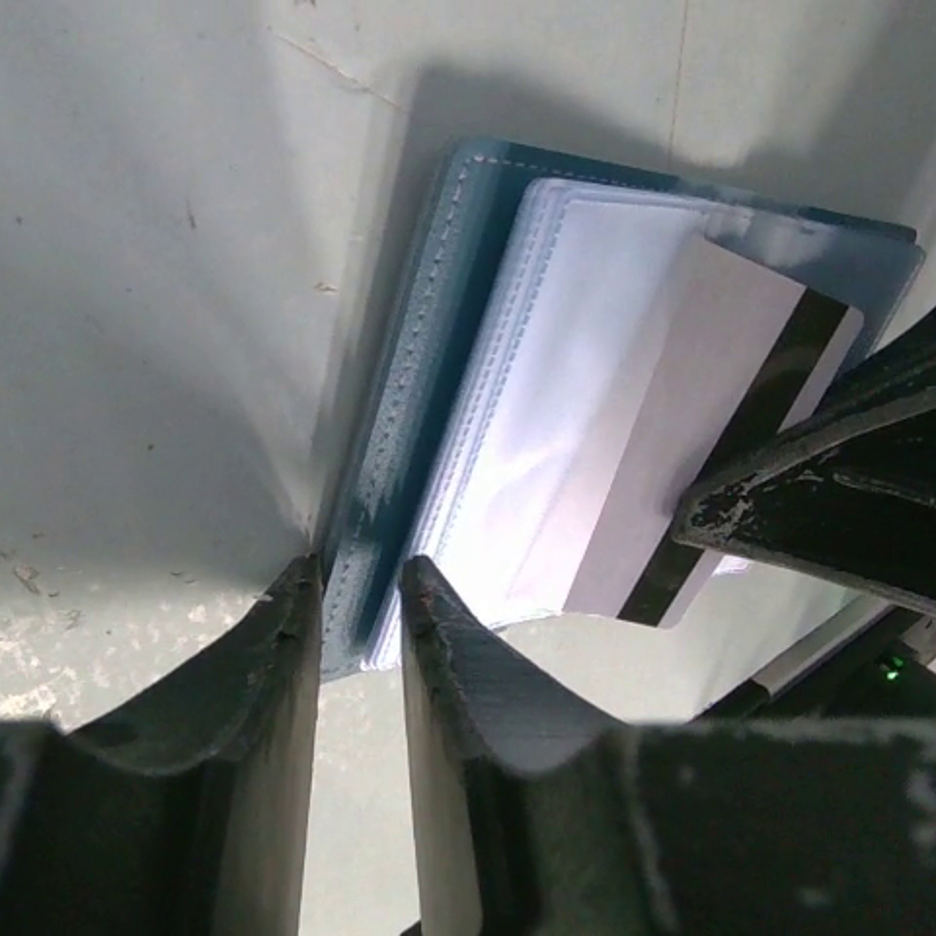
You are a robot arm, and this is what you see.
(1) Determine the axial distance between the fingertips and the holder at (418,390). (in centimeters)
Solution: 1.8 cm
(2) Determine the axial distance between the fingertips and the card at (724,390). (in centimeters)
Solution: 4.7 cm
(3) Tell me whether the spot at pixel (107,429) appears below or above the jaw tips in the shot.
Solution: Above
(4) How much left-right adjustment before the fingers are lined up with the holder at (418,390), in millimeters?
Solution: Right: 10 mm
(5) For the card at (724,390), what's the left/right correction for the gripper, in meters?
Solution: Right: 0.079 m
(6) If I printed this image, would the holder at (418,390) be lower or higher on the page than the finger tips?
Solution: Higher
